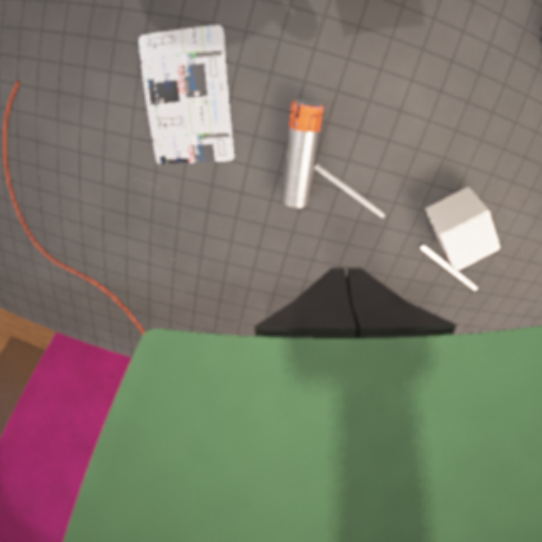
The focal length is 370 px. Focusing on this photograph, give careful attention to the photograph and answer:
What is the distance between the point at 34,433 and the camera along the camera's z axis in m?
0.495

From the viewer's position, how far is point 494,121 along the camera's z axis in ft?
0.646

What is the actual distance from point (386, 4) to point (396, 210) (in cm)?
13.8

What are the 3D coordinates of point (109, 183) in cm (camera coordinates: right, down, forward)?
(-11.9, -5.9, 24.9)

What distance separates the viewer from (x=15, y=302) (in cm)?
35.0

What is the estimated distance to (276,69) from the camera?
0.192m

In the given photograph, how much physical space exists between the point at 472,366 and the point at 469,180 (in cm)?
19.9

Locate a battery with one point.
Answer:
[301, 151]

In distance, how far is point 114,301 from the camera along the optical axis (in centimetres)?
32.5

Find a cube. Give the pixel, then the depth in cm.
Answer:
(463, 227), 21.0 cm

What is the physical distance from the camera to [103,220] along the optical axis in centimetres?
27.0

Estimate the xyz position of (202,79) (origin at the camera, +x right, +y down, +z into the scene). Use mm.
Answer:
(-44, -112, 199)

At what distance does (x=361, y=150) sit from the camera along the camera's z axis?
220mm

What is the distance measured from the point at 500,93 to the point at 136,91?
0.237 meters

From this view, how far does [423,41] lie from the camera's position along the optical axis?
17.2cm

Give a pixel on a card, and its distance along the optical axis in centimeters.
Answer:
[187, 94], 20.5 centimeters
